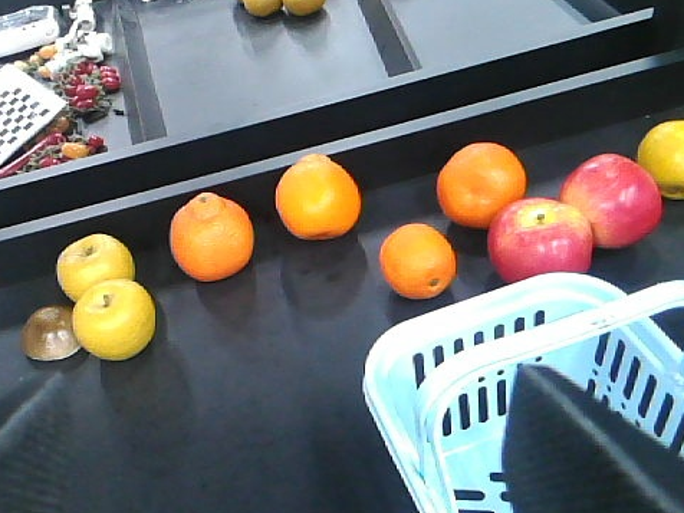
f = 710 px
what depth is the point at (393,0) at

About 1.210 meters.

the point at (216,390) further from lens than the point at (33,497)

Yes.

So how far away from us is the point at (312,289) in this picture?

About 0.752 meters.

Measure how far the point at (96,5) and the point at (312,289) are from each other.

About 0.899 meters.

How far from the point at (381,142) is the point at (393,0)?

About 0.497 meters.

